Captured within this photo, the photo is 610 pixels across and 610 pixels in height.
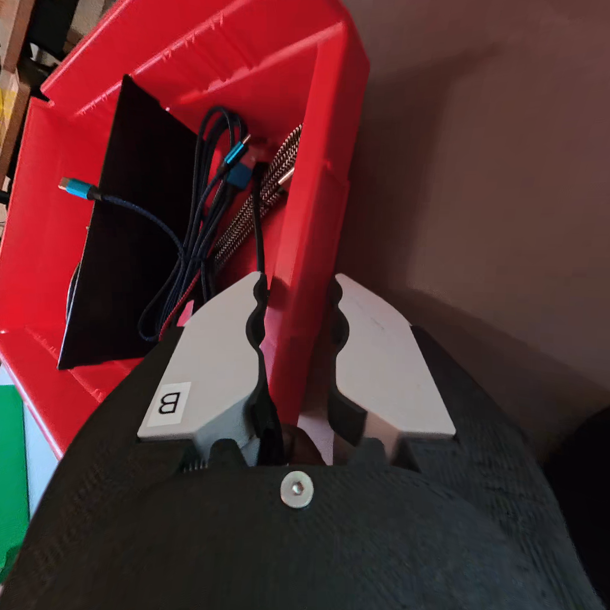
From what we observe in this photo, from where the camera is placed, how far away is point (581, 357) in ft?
0.348

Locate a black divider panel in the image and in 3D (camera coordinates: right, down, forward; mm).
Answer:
(129, 224), at (-124, -57, 192)

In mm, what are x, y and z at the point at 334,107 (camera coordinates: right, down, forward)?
(13, -88, 121)

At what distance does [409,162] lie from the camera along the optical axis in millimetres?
149

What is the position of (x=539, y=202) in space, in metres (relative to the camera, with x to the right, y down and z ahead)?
(0.097, -0.043, 0.117)

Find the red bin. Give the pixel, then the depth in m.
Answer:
(330, 116), 0.121 m

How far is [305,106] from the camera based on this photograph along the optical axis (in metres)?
0.163

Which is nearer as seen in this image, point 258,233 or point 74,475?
point 74,475

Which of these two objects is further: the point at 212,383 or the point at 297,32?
the point at 297,32

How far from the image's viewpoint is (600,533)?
8.7 centimetres

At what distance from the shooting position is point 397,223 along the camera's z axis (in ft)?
0.491

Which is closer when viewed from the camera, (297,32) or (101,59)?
(297,32)

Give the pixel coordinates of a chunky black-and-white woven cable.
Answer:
[240,227]

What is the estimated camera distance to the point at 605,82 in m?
0.108

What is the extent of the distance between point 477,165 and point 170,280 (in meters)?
0.205

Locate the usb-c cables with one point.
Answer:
[198, 239]

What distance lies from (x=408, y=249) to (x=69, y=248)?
0.324 m

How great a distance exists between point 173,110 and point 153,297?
0.454 ft

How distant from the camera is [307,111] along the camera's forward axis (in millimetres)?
126

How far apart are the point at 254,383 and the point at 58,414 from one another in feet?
0.486

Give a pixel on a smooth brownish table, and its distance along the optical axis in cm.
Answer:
[489,145], 12.9 cm

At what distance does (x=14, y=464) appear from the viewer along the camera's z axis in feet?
1.440
